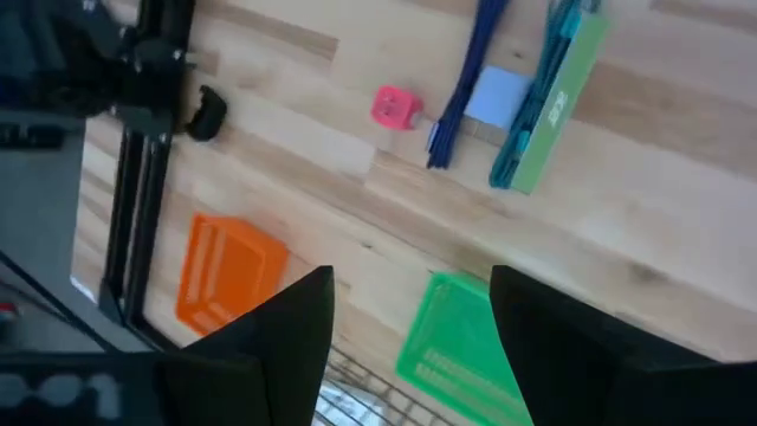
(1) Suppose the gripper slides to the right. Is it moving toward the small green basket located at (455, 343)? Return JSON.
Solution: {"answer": true}
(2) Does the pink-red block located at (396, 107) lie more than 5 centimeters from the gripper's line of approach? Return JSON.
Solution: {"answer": false}
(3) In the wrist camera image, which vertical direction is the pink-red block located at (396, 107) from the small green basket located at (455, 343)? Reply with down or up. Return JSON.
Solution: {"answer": "up"}
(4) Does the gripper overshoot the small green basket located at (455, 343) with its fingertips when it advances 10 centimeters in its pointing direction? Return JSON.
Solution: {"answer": false}
